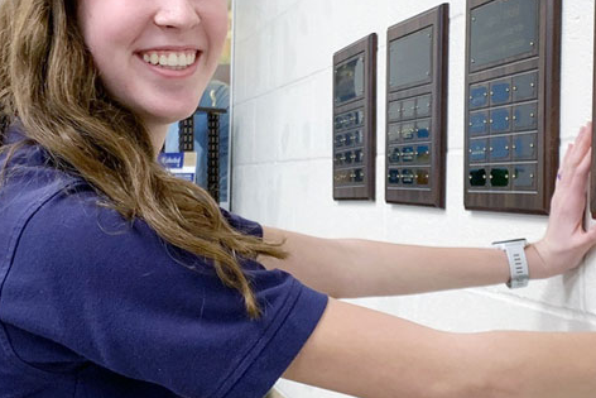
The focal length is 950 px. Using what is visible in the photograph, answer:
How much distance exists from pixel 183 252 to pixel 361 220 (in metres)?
1.15

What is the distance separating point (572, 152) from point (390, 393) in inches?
17.5

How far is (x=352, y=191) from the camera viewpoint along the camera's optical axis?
6.38 ft

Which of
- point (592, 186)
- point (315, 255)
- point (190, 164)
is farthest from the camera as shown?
point (190, 164)

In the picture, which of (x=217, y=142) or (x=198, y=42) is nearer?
(x=198, y=42)

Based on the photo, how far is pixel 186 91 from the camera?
3.52 ft

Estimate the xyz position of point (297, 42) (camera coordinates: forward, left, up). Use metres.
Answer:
(2.48, 0.00, 0.41)

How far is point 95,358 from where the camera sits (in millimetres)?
832

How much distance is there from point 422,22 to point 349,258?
1.56 feet

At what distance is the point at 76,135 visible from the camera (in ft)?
3.05

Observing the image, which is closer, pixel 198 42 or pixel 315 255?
pixel 198 42

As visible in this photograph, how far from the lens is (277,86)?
268 cm

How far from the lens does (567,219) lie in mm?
1124

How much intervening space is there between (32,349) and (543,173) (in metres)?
0.65

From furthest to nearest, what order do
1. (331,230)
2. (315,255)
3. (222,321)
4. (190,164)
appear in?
(190,164) > (331,230) > (315,255) > (222,321)

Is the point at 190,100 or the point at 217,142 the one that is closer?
the point at 190,100

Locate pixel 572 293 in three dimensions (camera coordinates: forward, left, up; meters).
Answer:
(1.16, -0.34, -0.12)

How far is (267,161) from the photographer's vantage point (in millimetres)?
2811

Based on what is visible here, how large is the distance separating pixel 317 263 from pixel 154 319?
1.71ft

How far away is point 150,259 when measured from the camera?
2.62ft

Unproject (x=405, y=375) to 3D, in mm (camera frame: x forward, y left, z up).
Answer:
(808, -92, -151)

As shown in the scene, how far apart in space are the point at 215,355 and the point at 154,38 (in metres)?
0.40

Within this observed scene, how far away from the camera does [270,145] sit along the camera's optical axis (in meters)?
2.76
